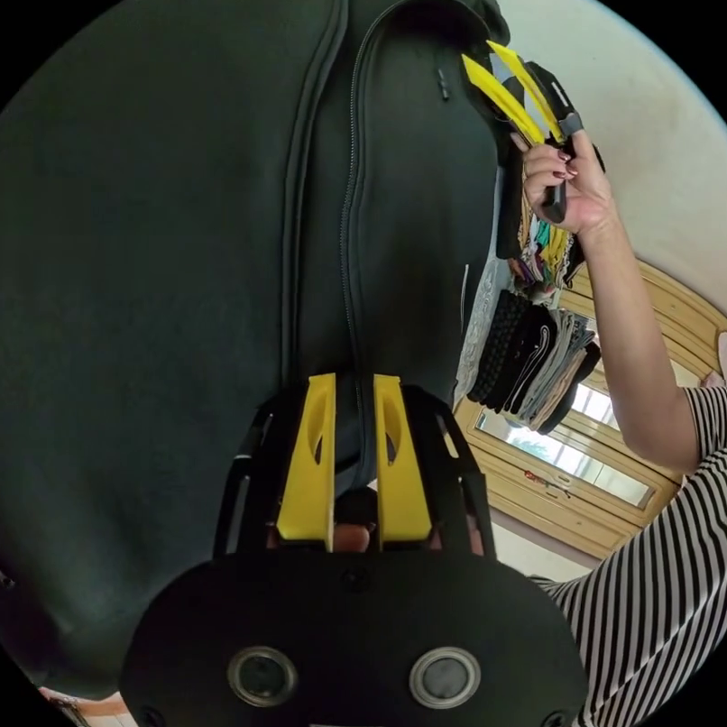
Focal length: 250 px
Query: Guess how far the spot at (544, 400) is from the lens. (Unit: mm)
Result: 739 millimeters.
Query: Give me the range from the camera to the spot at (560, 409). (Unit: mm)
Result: 706 millimeters.
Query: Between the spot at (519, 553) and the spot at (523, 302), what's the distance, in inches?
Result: 73.2 inches.
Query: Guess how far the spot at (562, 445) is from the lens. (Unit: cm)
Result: 134.6 centimeters.
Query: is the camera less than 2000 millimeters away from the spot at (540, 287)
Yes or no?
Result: Yes.
